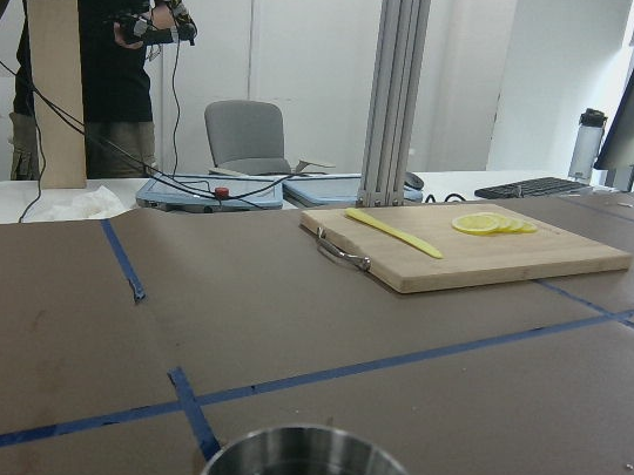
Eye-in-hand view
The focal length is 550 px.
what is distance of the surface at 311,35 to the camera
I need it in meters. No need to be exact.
About 2.75 m.

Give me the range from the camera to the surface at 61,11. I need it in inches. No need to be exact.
43 in or so.

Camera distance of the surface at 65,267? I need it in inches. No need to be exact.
20 in, roughly.

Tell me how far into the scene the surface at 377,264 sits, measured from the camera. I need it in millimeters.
Depth: 552 mm.

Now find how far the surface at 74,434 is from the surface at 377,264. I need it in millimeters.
About 333 mm apart.

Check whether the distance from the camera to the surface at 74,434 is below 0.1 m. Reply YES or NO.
NO

